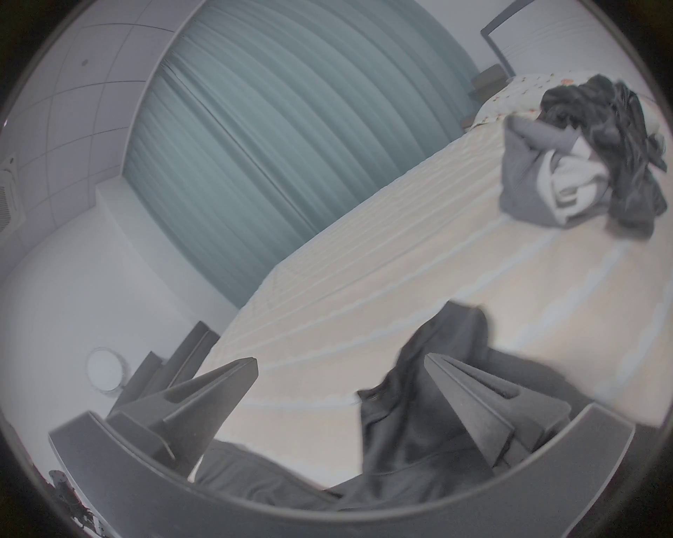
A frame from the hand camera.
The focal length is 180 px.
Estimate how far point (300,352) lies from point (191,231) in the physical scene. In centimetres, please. 211.3 centimetres or so.
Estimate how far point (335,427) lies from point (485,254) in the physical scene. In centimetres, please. 25.5 centimetres or so.
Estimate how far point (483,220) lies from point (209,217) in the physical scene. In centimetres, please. 202.1 centimetres or so.
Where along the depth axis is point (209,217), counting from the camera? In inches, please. Maybe 60.4 inches.
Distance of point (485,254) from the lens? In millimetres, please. Roughly 180 millimetres.
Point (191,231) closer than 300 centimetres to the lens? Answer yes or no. yes
